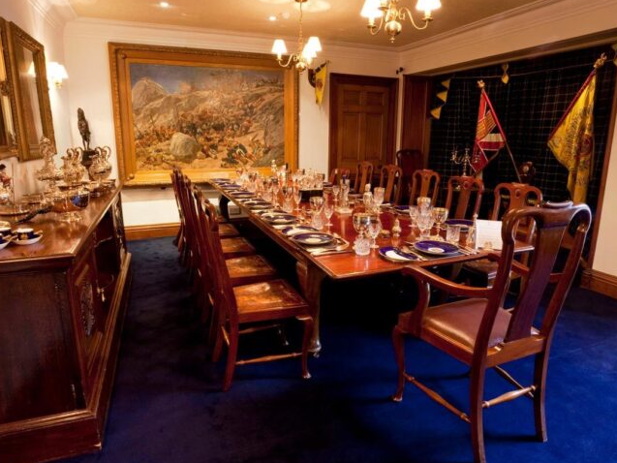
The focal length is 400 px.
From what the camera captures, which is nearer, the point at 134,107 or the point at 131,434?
the point at 131,434

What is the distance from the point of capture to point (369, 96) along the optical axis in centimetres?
593

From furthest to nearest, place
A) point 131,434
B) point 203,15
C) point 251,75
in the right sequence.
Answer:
1. point 251,75
2. point 203,15
3. point 131,434

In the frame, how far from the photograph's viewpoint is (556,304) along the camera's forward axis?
1.58 m

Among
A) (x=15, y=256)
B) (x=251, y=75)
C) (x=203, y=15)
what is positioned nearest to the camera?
(x=15, y=256)

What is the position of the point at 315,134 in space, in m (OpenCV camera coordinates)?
(0.11, -1.42, 5.76)

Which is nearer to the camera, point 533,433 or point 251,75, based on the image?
point 533,433

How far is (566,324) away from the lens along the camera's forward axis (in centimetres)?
281

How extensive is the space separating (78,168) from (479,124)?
15.0ft

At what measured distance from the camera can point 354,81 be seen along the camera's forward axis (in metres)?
5.77

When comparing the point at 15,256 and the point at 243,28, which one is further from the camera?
the point at 243,28

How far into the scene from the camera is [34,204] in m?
2.50

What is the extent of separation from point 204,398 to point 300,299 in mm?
685

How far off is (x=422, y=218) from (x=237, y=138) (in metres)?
3.73

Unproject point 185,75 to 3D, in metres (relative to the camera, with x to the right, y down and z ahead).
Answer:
(-1.53, -1.97, 5.06)

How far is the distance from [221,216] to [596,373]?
3625 millimetres

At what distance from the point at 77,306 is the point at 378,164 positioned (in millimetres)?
5094

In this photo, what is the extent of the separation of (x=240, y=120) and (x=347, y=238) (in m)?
3.68

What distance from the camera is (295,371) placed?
2.28 metres

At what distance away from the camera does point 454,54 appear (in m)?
4.90

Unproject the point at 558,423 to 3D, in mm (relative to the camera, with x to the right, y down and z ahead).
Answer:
(1175, 902, 1820)

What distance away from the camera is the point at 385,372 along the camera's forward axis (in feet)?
7.35

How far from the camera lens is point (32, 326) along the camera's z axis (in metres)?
1.61
